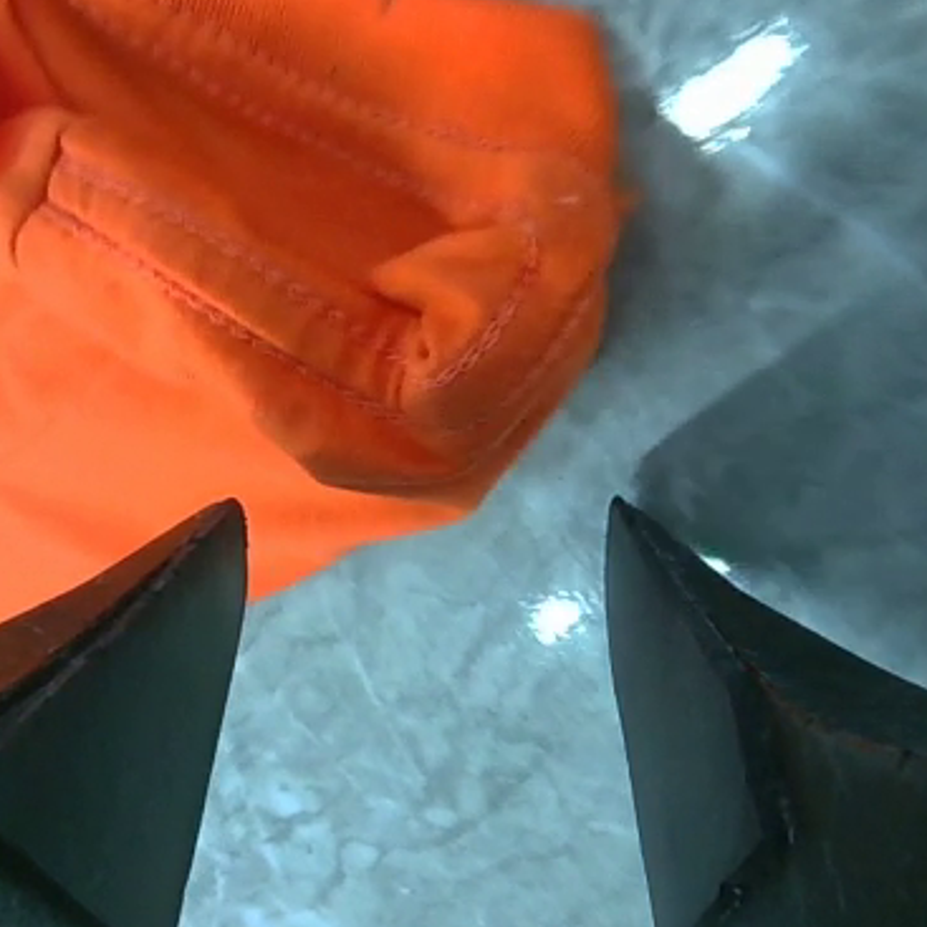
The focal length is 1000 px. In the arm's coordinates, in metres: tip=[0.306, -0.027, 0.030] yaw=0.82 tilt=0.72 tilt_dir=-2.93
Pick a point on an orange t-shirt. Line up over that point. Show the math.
Orange t-shirt: at (79, 208)
Where the gripper would land: (497, 469)
Offset right in the picture ≈ -0.042 m
Offset up in the picture ≈ 0.047 m
Picture right, in the arm's axes = (cos(yaw), sin(yaw)) = (cos(0.82), sin(0.82)) = (0.682, 0.731)
Picture up, in the arm's axes = (-sin(yaw), cos(yaw)) = (-0.731, 0.682)
Move = offset right * picture right + offset up * picture up = -0.042 * (0.682, 0.731) + 0.047 * (-0.731, 0.682) = (-0.063, 0.001) m
Goal = tip + move = (0.306, -0.027) + (-0.063, 0.001) = (0.243, -0.026) m
Distance to move = sqrt((-0.063)^2 + 0.001^2) = 0.063 m
Lined up to begin with (within 0.02 m)? 0.063 >= 0.02, so no
